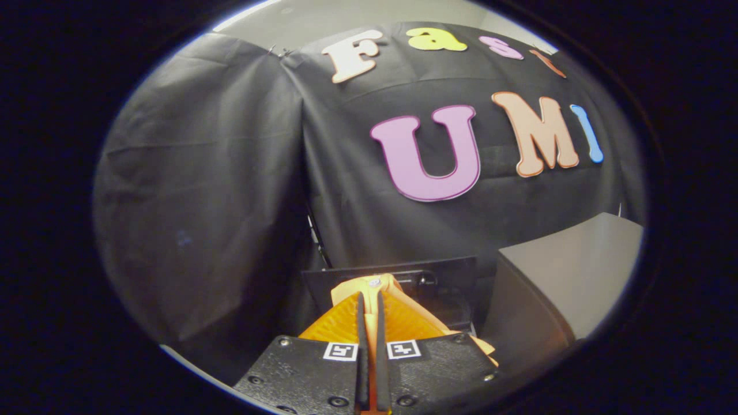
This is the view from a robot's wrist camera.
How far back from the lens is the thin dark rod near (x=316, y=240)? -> Around 0.552 m
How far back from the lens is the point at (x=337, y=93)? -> Around 0.509 m
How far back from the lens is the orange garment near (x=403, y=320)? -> Around 0.093 m
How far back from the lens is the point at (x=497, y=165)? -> Around 0.433 m
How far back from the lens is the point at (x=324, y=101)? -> Around 0.527 m
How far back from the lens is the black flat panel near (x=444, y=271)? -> Around 0.299 m
